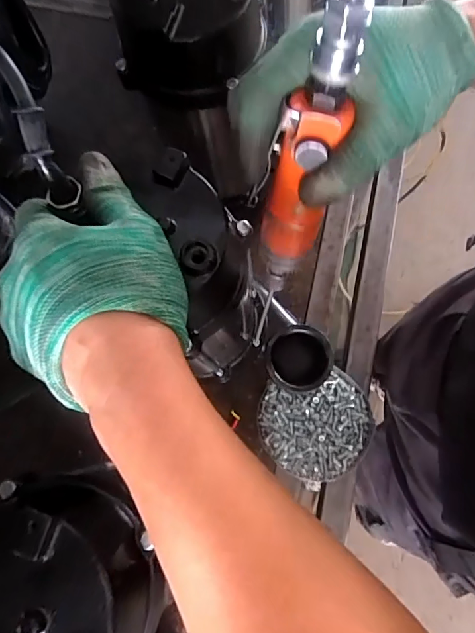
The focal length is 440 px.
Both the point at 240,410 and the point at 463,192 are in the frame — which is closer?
the point at 240,410

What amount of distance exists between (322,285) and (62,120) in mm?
480

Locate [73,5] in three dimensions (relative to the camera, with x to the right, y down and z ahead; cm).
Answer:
(-29.2, -55.7, 76.9)

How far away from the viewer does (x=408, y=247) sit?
1.455 m

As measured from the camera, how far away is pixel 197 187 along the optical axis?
0.277 meters

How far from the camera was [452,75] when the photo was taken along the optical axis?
22.2 centimetres

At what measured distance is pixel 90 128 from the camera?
27.22 inches

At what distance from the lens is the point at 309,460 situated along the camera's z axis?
526 millimetres

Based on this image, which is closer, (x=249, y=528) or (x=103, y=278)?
(x=249, y=528)

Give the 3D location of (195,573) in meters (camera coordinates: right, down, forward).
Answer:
(-0.017, 0.107, 0.190)

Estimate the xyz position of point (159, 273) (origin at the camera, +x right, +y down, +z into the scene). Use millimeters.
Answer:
(-40, -22, 228)

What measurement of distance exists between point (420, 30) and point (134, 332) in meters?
0.213

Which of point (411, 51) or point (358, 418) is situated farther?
point (358, 418)

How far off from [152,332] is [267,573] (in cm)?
11.5

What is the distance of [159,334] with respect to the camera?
0.712 ft

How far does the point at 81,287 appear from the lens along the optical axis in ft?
0.705

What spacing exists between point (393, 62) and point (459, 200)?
1.482m

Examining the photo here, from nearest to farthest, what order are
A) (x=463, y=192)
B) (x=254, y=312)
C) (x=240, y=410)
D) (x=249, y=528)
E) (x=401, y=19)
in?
1. (x=249, y=528)
2. (x=401, y=19)
3. (x=254, y=312)
4. (x=240, y=410)
5. (x=463, y=192)

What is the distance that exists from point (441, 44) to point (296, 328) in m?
0.319

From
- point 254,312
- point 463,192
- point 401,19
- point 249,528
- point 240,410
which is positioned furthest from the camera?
point 463,192

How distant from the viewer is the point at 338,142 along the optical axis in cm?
22.5

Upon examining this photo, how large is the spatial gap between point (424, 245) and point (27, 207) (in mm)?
1422

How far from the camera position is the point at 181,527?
0.191m
